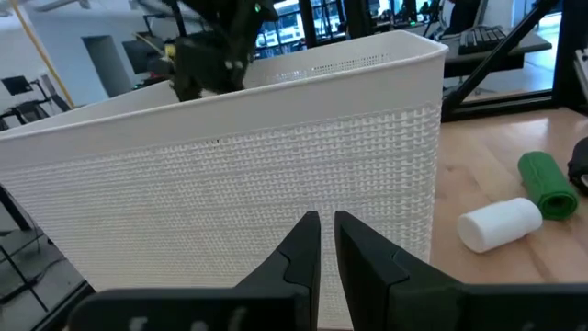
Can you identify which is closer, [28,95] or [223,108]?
[223,108]

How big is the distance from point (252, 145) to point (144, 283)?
0.637ft

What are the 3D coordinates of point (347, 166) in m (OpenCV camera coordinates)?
(0.029, -0.001, 0.171)

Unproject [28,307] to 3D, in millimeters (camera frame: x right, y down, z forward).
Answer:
(-1498, 777, 1652)

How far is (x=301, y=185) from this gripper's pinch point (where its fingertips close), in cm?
7.4

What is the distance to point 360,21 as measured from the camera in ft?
1.968

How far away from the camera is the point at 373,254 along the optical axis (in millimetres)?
71

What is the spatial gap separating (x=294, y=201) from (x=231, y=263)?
8.5cm

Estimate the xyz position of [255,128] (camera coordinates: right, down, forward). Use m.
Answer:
(-0.023, -0.023, 0.168)

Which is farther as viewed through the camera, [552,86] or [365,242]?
[552,86]

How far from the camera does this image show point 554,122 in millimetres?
529

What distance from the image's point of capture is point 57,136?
7.80 inches

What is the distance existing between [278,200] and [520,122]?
584 mm

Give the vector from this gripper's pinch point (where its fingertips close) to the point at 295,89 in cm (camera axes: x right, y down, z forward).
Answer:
(-1.1, -5.9, 4.3)

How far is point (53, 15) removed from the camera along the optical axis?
170.89 inches

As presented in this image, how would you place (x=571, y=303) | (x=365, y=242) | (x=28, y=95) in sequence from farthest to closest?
1. (x=28, y=95)
2. (x=365, y=242)
3. (x=571, y=303)

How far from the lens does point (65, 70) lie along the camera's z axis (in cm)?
449.4

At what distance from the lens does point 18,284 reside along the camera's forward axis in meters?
1.862

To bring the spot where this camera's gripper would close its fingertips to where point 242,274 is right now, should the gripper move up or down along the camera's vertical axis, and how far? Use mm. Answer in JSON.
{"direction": "down", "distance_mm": 66}

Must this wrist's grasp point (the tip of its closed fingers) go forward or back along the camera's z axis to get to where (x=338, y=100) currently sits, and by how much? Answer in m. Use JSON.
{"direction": "forward", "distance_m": 0.042}

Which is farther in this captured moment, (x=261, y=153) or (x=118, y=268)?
(x=118, y=268)

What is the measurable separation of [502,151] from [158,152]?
51.3cm

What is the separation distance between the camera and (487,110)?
62.1 cm

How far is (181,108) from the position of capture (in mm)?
169

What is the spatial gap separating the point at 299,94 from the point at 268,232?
102mm

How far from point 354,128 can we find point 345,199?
0.154 feet

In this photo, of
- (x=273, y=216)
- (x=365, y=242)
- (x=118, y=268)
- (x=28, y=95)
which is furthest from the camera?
(x=28, y=95)
